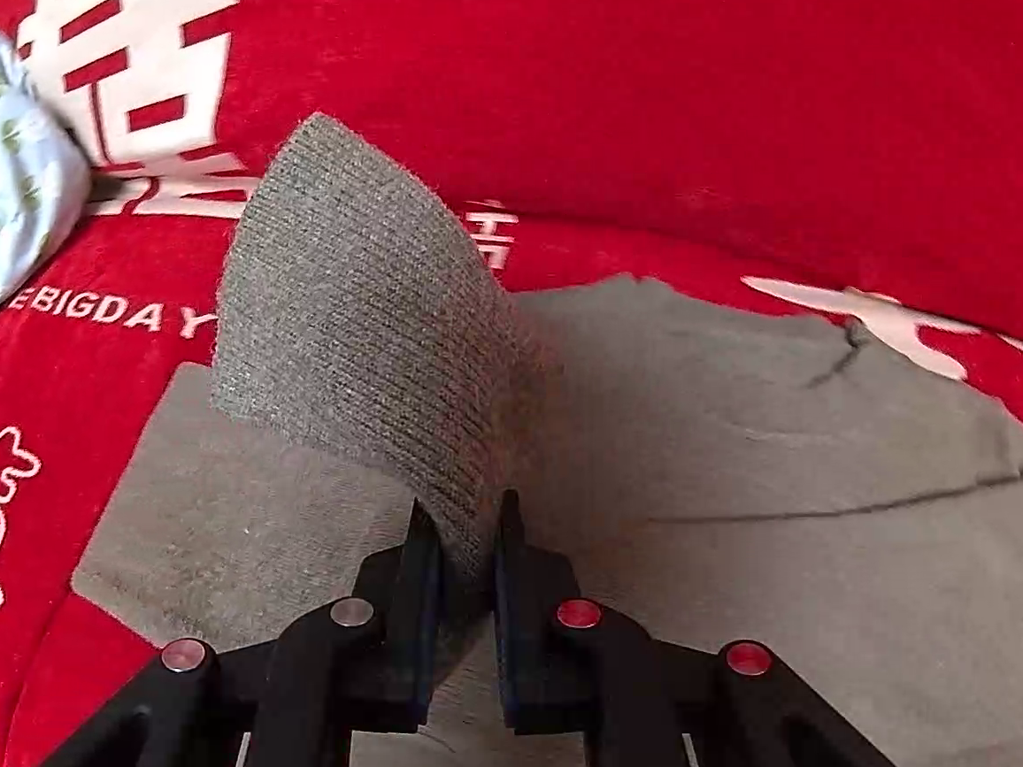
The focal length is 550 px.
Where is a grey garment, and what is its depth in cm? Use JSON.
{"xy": [366, 334], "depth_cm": 8.5}
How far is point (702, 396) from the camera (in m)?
0.236
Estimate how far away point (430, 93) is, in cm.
26.1
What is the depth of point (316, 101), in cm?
29.0
